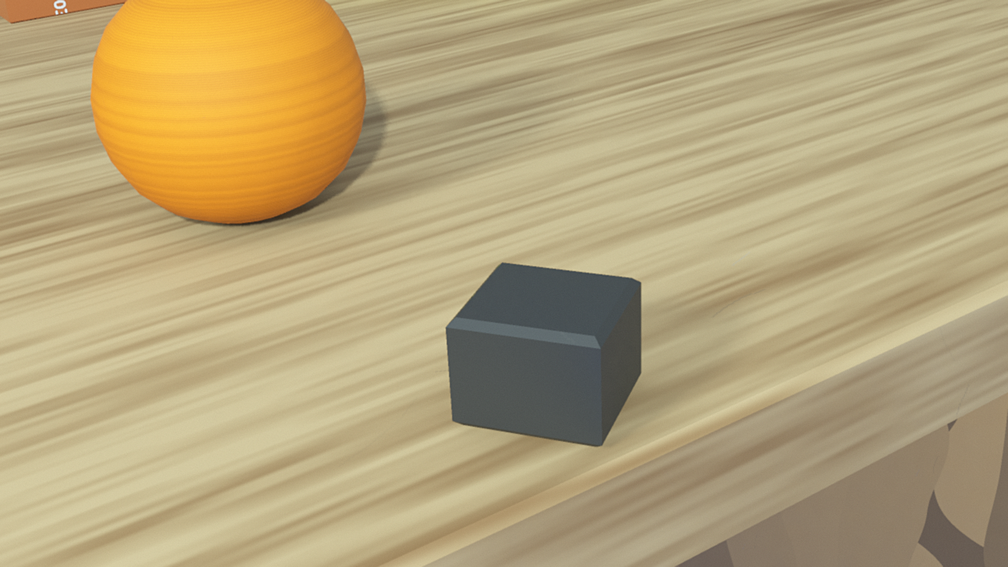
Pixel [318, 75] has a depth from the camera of 29.9 cm.
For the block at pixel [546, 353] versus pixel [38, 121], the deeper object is pixel [38, 121].
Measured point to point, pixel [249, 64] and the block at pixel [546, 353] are 11.1 cm apart.
